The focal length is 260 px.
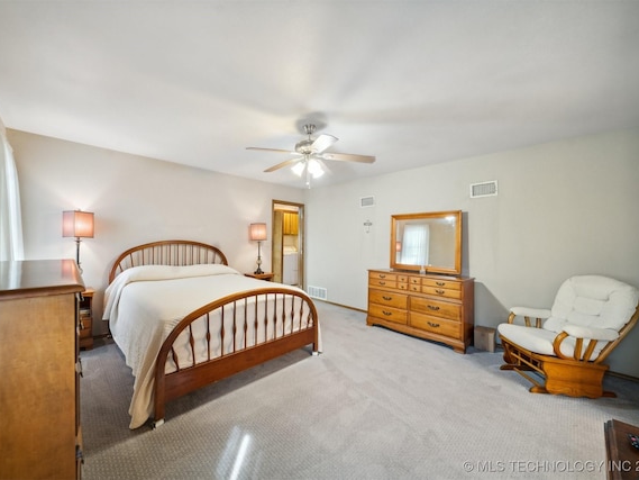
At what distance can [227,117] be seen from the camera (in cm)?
247

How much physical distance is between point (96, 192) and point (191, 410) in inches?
122

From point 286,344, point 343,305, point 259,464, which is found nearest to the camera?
point 259,464

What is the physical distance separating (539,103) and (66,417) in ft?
11.6

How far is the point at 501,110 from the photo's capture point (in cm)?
240

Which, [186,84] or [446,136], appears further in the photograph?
[446,136]

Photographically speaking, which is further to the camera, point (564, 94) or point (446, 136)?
point (446, 136)

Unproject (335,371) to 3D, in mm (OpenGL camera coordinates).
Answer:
(153, -1370, -2695)

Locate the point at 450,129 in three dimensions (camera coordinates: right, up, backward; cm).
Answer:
(138, 116, -279)

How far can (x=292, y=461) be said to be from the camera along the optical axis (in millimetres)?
1616

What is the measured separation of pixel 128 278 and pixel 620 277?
213 inches

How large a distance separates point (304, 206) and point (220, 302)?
4.11 m

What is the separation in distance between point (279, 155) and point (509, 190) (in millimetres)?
3057

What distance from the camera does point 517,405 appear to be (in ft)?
7.40

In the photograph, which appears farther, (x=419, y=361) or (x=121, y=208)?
(x=121, y=208)

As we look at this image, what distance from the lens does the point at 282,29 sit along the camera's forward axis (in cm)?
147

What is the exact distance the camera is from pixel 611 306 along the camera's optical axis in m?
2.52

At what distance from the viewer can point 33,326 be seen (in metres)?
0.74

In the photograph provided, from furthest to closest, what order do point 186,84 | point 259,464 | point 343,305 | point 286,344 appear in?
point 343,305, point 286,344, point 186,84, point 259,464

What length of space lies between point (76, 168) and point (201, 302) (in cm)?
269

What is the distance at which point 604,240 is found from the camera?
285cm

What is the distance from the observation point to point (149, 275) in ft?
10.7

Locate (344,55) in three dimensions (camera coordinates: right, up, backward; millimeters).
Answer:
(152, 1180, -1662)
